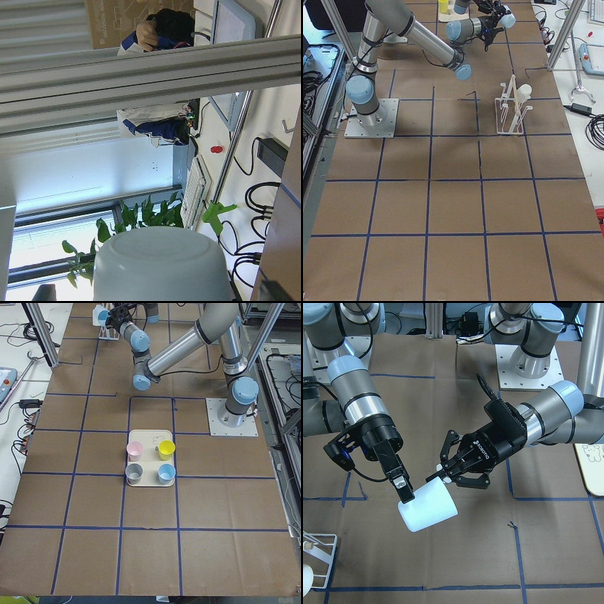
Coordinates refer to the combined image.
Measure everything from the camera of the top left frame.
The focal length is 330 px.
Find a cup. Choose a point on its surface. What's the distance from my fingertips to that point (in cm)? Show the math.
Where the fingertips would meet: at (155, 289), depth ≈ 16.0 cm
Cup: at (161, 284), depth ≈ 11.6 cm
Ahead = object depth − fingertip depth = 11.6 − 16.0 = -4.4 cm
Right of the fingertips ≈ -0.1 cm
Down from the fingertips ≈ -1.8 cm
Distance = √(ahead² + right² + down²) = √((-4.4)² + (-0.1)² + (-1.8)²) = 4.8 cm
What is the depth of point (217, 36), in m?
0.852
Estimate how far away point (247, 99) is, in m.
0.727
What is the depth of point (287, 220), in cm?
60.4
